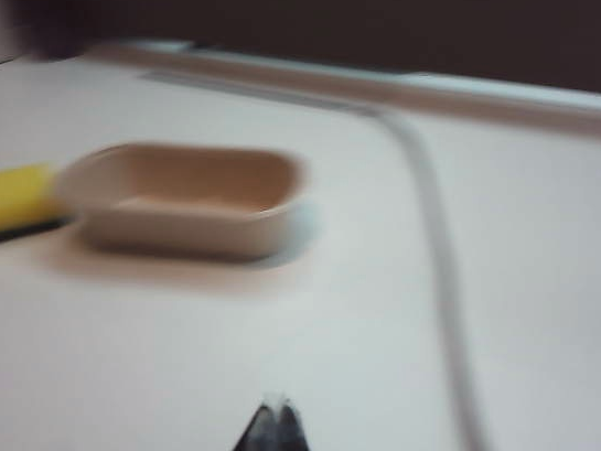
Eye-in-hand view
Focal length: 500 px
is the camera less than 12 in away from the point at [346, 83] no
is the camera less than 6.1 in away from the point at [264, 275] no
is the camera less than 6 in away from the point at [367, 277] no
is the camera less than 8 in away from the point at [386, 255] no
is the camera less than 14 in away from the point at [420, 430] yes
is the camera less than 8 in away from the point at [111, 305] no
